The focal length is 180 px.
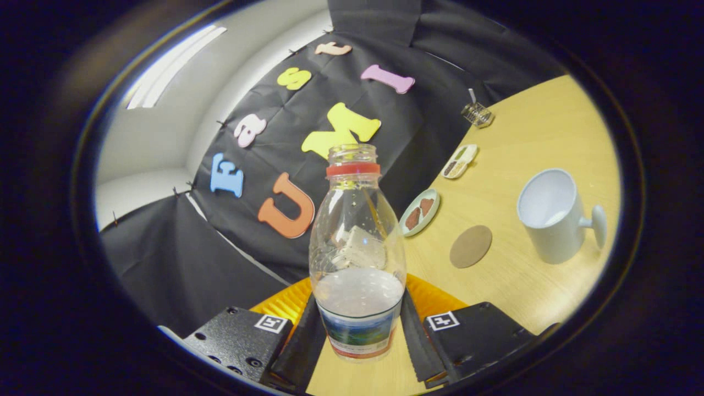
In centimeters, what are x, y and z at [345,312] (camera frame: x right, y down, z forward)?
(-0.6, 6.5, 7.9)

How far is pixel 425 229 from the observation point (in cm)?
52.1

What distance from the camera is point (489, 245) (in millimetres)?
232

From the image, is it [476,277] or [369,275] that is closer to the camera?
[369,275]

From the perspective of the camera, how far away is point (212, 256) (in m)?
0.715

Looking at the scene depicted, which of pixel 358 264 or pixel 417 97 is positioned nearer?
pixel 358 264

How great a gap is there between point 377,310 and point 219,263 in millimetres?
1030

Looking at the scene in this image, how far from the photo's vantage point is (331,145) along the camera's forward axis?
830 millimetres

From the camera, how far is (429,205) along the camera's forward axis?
1.836ft

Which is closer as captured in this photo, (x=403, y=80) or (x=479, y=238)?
(x=479, y=238)

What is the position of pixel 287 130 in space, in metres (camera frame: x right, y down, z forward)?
(-0.381, -0.472, 0.860)

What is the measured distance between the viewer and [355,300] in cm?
8.0

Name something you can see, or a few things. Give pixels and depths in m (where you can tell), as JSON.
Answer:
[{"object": "pale wooden tabletop", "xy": [544, 131]}, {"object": "little wire-mesh metal basket", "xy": [477, 113]}, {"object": "plain white wall", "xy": [160, 143]}, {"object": "small white oblong tray", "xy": [458, 161], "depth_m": 0.572}, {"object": "small round pale-green dish", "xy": [420, 211], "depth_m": 0.585}]

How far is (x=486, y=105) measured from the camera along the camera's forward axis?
662 millimetres

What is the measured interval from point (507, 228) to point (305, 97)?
3.645ft

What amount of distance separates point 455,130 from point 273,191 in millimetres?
1010

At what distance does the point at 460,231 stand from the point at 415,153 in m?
0.531

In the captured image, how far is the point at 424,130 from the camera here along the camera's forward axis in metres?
0.742
